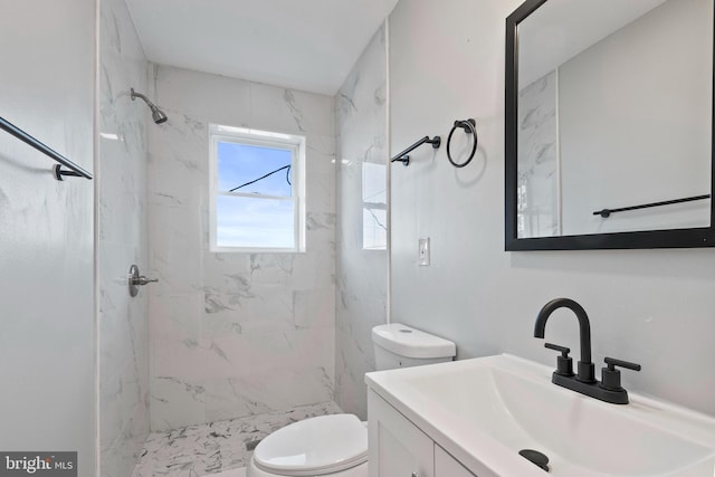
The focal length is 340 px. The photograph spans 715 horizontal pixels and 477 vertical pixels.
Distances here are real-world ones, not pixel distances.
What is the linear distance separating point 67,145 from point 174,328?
4.86ft

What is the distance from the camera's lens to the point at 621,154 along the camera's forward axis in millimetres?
767

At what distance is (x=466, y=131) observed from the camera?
1.21 meters

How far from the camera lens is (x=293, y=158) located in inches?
108

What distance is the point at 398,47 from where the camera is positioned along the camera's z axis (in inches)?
68.9

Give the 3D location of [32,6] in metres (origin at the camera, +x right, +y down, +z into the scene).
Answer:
(-0.89, -0.64, 0.94)

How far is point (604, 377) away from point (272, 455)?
1.09 m

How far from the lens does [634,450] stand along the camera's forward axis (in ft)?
2.03

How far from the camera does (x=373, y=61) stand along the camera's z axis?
79.8 inches

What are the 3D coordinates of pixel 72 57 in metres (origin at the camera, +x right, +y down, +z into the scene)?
(-0.98, -0.62, 1.18)

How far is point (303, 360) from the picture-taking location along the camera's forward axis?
2596 millimetres

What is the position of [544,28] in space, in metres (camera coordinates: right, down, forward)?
(0.52, -0.58, 0.95)

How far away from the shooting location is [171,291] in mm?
2283

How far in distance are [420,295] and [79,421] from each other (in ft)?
4.46

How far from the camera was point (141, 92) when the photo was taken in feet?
6.91

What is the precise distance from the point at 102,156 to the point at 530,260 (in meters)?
1.68

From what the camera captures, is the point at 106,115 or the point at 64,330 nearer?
the point at 64,330

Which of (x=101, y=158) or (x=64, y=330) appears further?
(x=101, y=158)

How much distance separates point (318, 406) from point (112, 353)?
1518 millimetres

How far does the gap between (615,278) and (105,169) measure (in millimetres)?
1858

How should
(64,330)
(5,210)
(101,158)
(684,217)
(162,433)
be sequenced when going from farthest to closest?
(162,433), (101,158), (64,330), (5,210), (684,217)

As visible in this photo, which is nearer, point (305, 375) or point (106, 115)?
point (106, 115)

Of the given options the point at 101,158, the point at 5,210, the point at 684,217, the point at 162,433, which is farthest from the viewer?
the point at 162,433
